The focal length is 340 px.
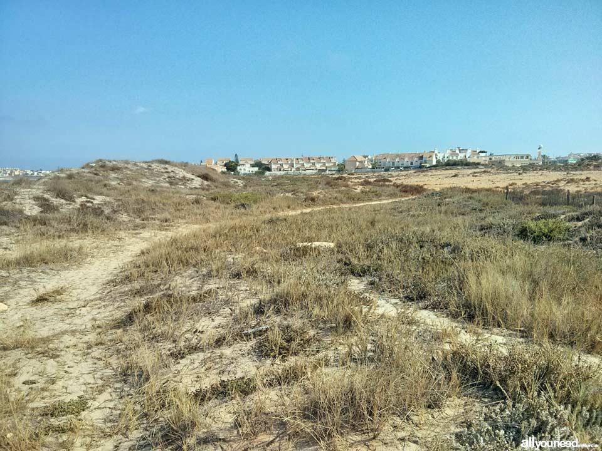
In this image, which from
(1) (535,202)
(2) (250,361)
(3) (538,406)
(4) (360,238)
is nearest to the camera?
(3) (538,406)

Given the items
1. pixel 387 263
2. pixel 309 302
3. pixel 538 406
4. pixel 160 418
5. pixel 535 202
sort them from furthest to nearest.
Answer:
pixel 535 202, pixel 387 263, pixel 309 302, pixel 160 418, pixel 538 406

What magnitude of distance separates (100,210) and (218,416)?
15.6 metres

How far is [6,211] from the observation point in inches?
509

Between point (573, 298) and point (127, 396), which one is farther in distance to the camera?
point (573, 298)

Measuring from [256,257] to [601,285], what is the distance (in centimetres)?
611

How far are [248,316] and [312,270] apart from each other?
181cm

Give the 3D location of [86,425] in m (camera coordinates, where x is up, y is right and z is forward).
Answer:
(-1.75, -1.87, 2.94)

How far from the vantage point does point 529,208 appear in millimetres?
13633

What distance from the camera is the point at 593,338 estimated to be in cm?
354

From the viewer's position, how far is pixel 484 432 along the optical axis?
235 centimetres

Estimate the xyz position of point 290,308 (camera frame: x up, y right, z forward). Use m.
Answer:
(-1.20, -0.15, 4.84)

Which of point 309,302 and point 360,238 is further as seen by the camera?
point 360,238

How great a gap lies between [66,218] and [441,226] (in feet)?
46.0

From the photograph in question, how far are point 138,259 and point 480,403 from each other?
8286 millimetres

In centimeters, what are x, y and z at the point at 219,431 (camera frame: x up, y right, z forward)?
(-167, -66, 273)

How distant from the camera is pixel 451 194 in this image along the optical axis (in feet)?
74.7

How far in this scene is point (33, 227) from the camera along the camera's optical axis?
12188 millimetres

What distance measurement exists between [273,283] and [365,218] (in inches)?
299

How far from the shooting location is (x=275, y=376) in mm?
3314

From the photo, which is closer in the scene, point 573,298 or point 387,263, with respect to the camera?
point 573,298

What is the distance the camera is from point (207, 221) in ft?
50.9

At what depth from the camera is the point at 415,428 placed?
103 inches
